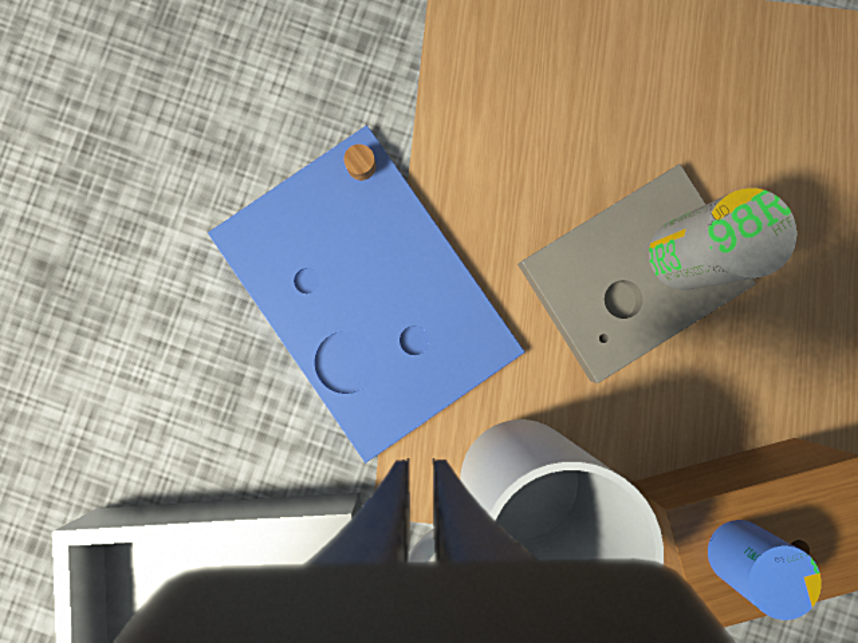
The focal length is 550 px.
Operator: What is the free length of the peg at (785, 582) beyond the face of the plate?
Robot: 3.3cm
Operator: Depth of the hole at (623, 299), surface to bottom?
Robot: 1.0cm
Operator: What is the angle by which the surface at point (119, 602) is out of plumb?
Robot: 90°
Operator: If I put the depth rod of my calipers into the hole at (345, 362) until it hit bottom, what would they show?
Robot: 0.4cm
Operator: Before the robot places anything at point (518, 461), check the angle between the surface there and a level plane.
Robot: 90°
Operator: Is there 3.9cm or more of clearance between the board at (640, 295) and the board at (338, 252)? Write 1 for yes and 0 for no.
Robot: 0
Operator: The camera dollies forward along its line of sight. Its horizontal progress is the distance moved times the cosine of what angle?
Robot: 88°
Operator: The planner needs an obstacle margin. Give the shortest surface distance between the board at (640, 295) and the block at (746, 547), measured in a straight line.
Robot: 6.0cm
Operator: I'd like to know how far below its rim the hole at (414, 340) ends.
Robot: 0.5cm
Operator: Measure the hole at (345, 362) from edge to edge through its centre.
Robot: 3.4cm
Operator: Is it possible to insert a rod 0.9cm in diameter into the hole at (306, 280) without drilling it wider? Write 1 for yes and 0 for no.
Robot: 1
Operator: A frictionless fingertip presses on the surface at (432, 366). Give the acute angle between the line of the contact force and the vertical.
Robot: 0°
